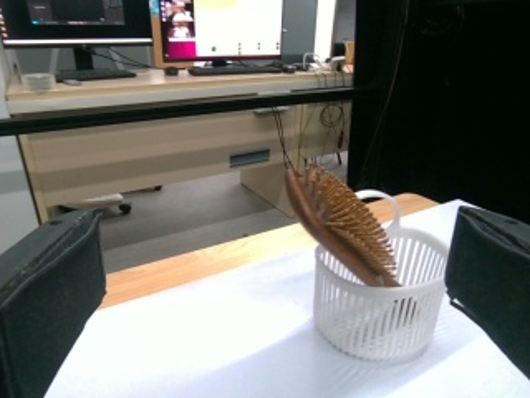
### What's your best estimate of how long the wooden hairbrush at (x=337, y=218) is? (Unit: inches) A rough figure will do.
My estimate is 5 inches.

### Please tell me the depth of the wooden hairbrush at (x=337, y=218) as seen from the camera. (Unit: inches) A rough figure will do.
Its depth is about 11 inches.

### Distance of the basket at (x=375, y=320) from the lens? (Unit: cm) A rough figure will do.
The basket at (x=375, y=320) sits about 32 centimeters away.

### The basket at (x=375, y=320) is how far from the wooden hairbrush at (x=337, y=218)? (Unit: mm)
Best guess: 120 millimeters.

